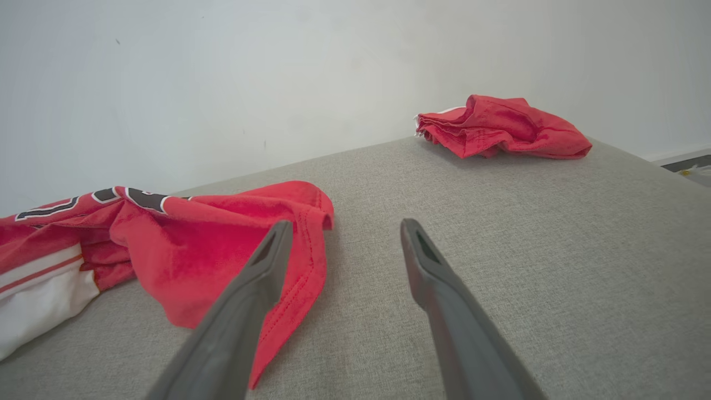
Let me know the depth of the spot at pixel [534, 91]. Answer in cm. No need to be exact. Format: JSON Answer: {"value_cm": 58}
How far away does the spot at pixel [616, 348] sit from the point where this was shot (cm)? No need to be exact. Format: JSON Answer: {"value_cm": 14}
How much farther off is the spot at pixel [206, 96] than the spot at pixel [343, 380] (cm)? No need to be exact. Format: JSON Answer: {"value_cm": 37}
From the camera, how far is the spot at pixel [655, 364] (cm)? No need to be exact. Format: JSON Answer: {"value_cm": 13}
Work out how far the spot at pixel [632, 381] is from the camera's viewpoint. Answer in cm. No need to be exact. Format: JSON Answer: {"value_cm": 13}
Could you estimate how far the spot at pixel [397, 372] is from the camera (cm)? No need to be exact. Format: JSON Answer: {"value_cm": 15}
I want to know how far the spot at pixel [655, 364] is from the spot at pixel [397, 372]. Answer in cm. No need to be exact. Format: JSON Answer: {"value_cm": 13}
